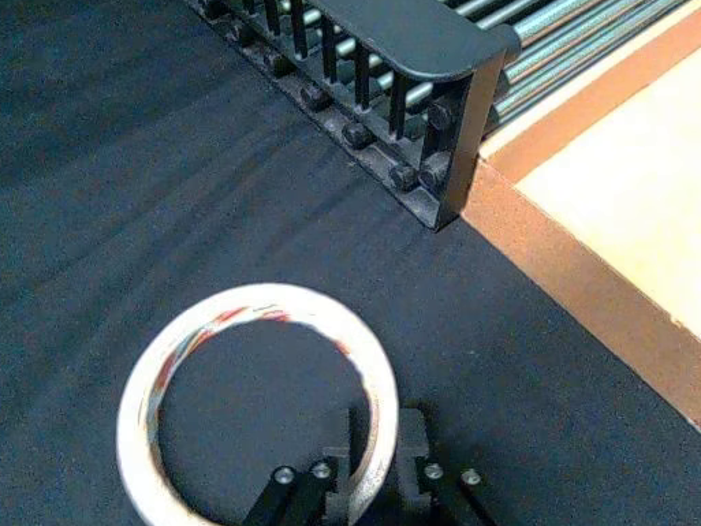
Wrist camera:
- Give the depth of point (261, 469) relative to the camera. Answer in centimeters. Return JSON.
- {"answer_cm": 17.5}
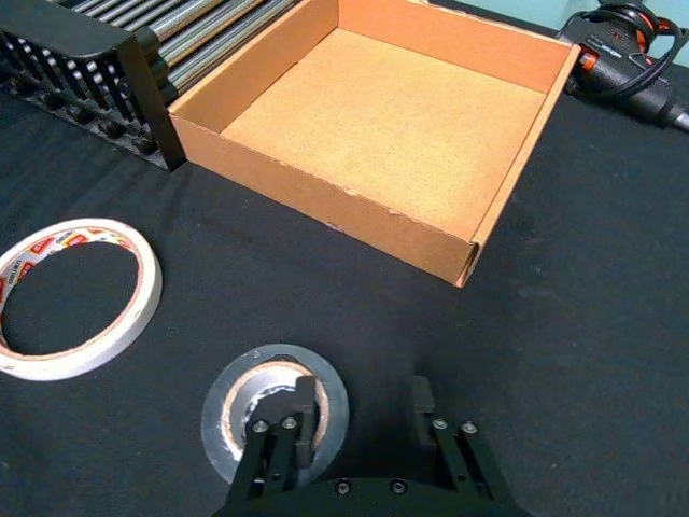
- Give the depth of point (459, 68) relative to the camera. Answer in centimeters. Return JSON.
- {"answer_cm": 33.9}
